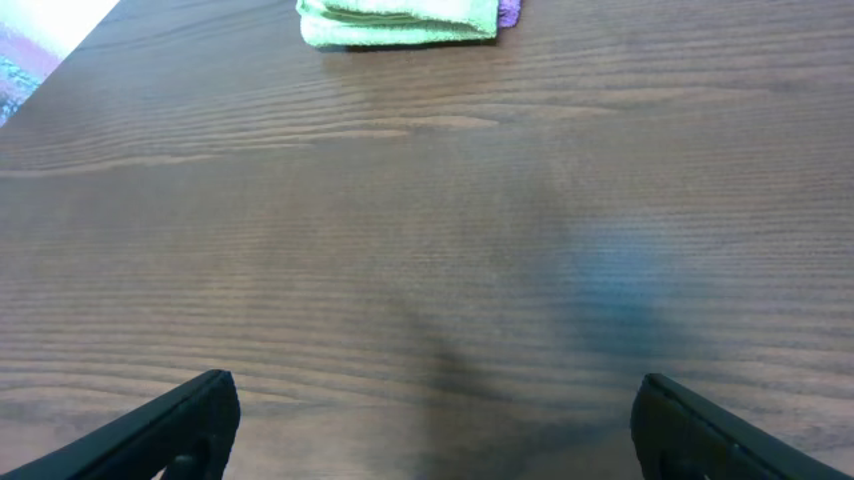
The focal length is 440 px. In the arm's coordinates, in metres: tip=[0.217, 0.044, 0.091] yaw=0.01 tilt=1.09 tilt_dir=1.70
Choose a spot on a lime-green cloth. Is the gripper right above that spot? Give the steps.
Lime-green cloth: pixel (342, 22)
Spot straight below the gripper: (479, 464)
Offset right in the picture ≈ -0.088 m
Offset up in the picture ≈ 0.312 m
Picture right, in the arm's axes = (cos(yaw), sin(yaw)) = (cos(0.01), sin(0.01)) = (1.000, 0.010)
Picture up, in the arm's axes = (-sin(yaw), cos(yaw)) = (-0.010, 1.000)
Move = offset right * picture right + offset up * picture up = -0.088 * (1.000, 0.010) + 0.312 * (-0.010, 1.000) = (-0.091, 0.311) m
Target = tip + move = (0.217, 0.044) + (-0.091, 0.311) = (0.126, 0.355) m
Length of the move = sqrt((-0.091)^2 + 0.311^2) = 0.324 m
Lined up (within 0.02 m)? 0.324 >= 0.02, so no
